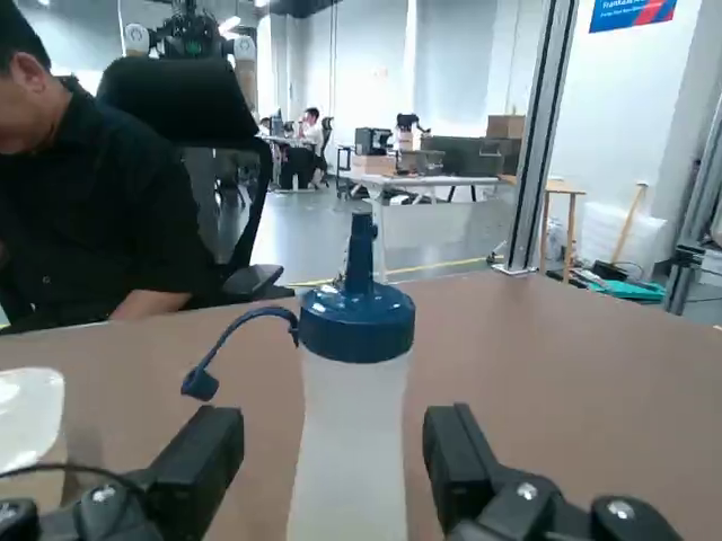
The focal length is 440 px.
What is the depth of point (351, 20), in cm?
553.8
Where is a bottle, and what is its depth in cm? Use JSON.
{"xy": [357, 321], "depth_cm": 17.8}
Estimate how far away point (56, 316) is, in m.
0.771
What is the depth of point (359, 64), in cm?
561.8
